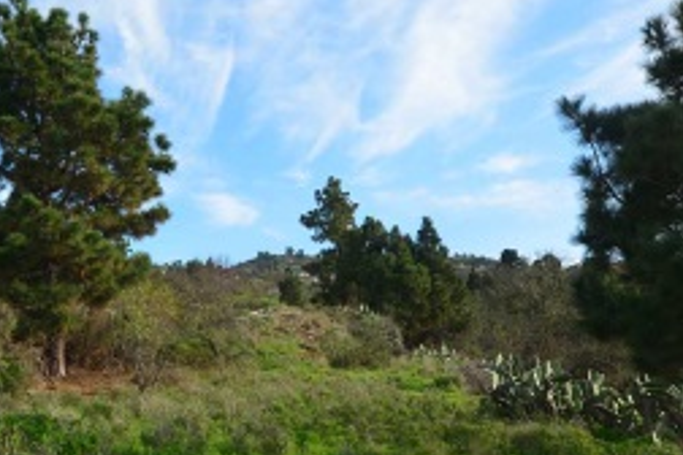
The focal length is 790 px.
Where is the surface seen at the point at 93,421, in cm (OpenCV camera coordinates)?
(-424, 331, 1274)

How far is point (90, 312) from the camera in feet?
71.9

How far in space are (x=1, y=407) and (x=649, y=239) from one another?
1070 cm

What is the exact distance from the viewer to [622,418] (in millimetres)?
14995

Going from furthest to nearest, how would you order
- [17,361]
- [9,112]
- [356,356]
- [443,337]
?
[443,337]
[356,356]
[9,112]
[17,361]

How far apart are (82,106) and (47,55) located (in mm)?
1760

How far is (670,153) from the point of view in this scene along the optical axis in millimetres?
13347

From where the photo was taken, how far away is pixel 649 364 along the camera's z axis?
13.6 metres

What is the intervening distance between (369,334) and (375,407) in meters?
15.4

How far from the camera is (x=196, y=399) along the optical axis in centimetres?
1596

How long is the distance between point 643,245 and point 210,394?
29.9 ft

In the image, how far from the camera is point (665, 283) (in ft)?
42.0

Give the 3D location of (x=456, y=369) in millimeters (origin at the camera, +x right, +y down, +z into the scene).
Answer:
(3409, 4425, 24552)

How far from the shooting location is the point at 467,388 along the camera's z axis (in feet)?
68.1

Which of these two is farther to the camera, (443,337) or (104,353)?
(443,337)

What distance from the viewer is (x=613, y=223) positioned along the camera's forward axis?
14.3 metres

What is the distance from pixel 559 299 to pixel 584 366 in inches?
171

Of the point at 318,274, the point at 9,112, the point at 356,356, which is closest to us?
the point at 9,112

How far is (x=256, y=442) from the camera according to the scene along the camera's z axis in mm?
11558

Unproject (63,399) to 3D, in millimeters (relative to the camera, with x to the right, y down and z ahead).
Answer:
(-5916, 3650, 15820)

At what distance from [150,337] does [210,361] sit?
1.97 m

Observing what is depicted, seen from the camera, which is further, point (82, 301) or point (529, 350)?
point (529, 350)

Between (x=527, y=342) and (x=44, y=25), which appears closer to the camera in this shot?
(x=44, y=25)
